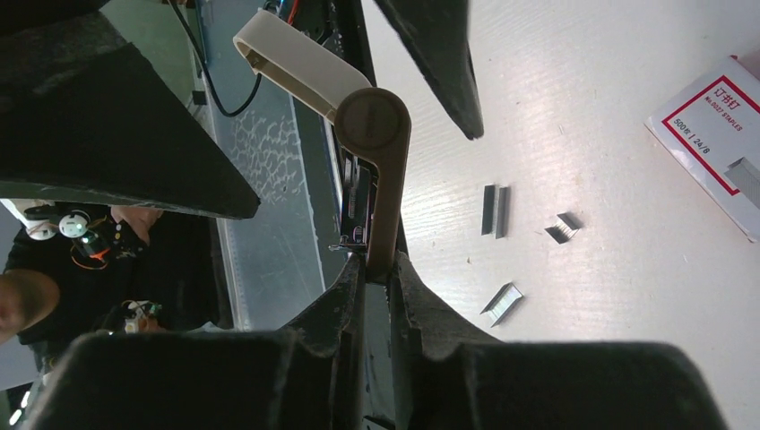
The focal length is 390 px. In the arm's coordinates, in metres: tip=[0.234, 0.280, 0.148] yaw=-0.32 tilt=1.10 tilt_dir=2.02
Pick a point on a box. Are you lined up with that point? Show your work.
Box: pixel (705, 123)
Going straight down, the gripper lands at: (561, 217)
Offset right in the image ≈ 0.065 m
Offset up in the image ≈ 0.053 m
Image right, in the arm's axes = (cos(yaw), sin(yaw)) = (cos(-0.32), sin(-0.32)) = (0.949, -0.315)
Image up, in the arm's axes = (-sin(yaw), cos(yaw)) = (0.315, 0.949)
Move = offset right * image right + offset up * image up = 0.065 * (0.949, -0.315) + 0.053 * (0.315, 0.949) = (0.078, 0.030) m
Target = tip + move = (0.234, 0.280) + (0.078, 0.030) = (0.312, 0.310) m
Length of the move = sqrt(0.078^2 + 0.030^2) = 0.084 m
Lined up (within 0.02 m)? 0.084 >= 0.02, so no
